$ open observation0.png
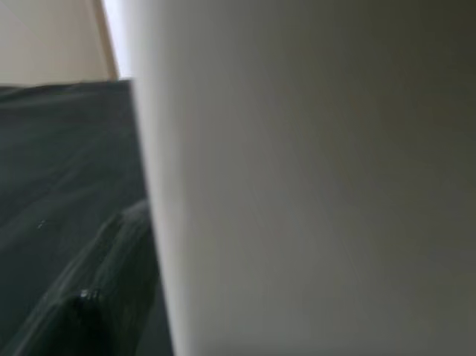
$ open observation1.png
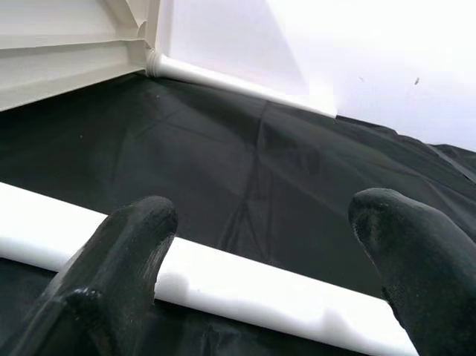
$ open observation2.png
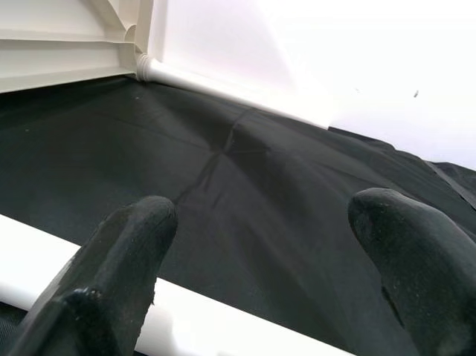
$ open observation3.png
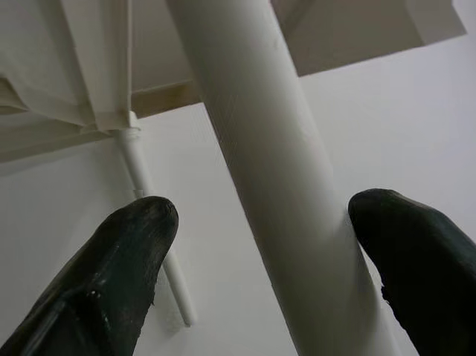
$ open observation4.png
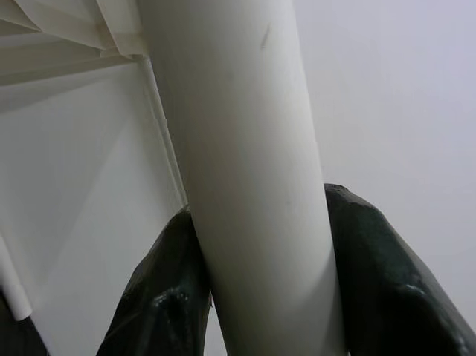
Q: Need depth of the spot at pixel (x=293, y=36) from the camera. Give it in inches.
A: 2.4 inches.
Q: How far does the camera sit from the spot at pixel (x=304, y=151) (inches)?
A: 2.5 inches.
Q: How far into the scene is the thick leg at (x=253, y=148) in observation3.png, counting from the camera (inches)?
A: 3.2 inches.
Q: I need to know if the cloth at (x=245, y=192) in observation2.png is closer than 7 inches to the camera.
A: No.
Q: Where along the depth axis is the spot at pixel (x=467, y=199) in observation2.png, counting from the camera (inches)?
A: 16.1 inches.
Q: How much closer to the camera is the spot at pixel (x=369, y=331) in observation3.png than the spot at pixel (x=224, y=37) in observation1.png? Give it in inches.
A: 20.7 inches.
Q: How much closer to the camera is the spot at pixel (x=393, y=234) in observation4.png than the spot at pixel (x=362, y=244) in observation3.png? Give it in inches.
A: 1.2 inches.
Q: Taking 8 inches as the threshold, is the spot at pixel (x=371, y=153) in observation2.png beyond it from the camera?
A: Yes.
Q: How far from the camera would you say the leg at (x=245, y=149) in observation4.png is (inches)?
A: 2.3 inches.
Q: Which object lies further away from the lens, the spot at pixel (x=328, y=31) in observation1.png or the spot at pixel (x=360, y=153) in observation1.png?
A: The spot at pixel (x=328, y=31) in observation1.png.
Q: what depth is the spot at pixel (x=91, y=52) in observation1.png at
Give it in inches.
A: 16.0 inches.
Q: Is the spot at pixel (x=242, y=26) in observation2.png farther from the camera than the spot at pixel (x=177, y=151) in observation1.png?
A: Yes.
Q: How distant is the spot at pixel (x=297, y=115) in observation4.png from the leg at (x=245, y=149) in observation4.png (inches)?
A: 0.5 inches.
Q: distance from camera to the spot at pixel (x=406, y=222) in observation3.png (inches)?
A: 2.9 inches.
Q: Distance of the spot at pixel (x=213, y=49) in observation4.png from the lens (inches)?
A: 2.2 inches.
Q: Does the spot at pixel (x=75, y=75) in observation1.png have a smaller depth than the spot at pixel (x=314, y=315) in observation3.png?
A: No.
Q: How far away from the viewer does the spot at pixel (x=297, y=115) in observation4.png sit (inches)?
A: 2.4 inches.
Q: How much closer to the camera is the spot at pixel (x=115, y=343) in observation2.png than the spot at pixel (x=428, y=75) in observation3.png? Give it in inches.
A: 30.2 inches.
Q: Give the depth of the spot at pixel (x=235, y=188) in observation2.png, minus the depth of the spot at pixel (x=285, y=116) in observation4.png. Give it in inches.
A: 7.9 inches.
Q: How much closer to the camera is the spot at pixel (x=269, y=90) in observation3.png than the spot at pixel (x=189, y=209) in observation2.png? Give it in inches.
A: 5.4 inches.
